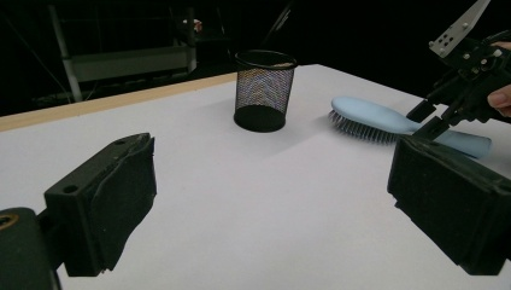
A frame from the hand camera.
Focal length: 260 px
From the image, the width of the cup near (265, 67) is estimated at 7.5 centimetres.
